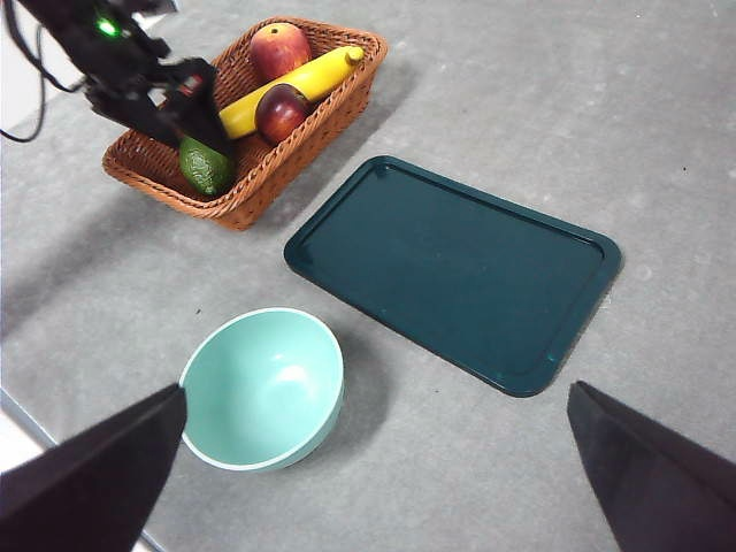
Which is the more faraway one, the dark green tray at <453, 269> or the red apple at <280, 50>?
red apple
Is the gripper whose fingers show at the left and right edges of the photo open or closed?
It is open.
Now find how far the dark green tray at <453, 269> is from the red apple at <280, 50>. (Unit: mm) Number only.
331
Length of the straight line joining pixel <354, 125> and pixel <541, 291> (mm)? Number only.
296
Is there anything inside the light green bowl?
No, the light green bowl is empty.
what is distance of pixel <160, 259> to the camera
(Unit: mm) Number only.
524
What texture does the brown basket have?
The brown basket has a woven, wicker-like texture.
